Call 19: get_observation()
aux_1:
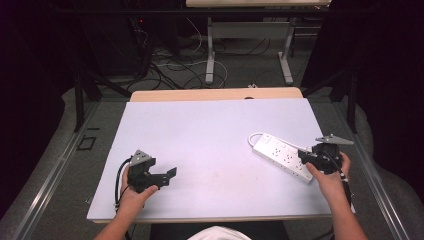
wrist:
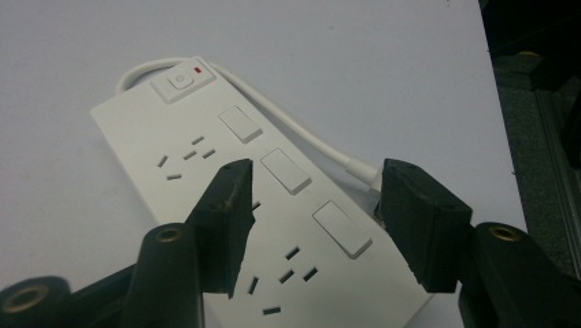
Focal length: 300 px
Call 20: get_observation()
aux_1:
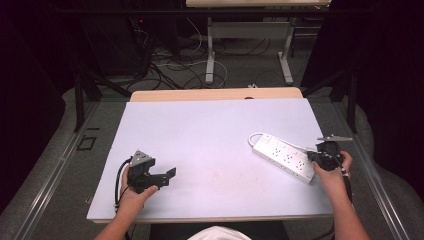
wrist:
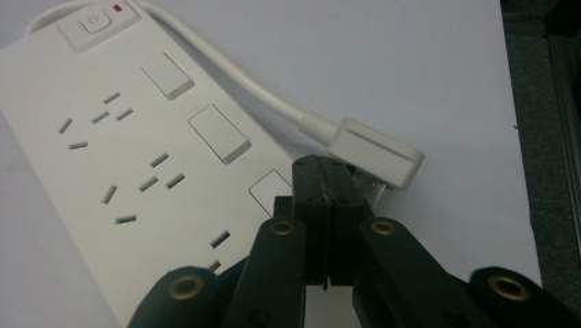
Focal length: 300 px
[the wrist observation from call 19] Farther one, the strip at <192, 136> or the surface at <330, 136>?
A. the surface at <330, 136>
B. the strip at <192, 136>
A. the surface at <330, 136>
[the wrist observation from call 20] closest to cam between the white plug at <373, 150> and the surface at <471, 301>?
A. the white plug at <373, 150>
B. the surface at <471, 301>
B. the surface at <471, 301>
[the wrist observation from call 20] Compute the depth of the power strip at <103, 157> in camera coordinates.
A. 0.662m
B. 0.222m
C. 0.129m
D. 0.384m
C. 0.129m
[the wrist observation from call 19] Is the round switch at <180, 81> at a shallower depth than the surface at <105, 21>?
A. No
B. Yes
B. Yes
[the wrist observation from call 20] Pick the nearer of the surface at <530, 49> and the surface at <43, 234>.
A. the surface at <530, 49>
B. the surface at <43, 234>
B. the surface at <43, 234>
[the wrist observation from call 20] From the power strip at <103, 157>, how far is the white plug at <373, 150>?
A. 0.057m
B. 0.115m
B. 0.115m
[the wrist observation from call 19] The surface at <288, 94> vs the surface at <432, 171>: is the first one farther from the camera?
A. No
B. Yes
B. Yes
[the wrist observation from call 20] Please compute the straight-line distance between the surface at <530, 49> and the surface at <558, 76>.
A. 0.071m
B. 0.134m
B. 0.134m
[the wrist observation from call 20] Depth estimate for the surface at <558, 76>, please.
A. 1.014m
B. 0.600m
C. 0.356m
A. 1.014m
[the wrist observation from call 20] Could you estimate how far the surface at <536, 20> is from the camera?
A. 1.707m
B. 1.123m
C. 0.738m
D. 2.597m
B. 1.123m
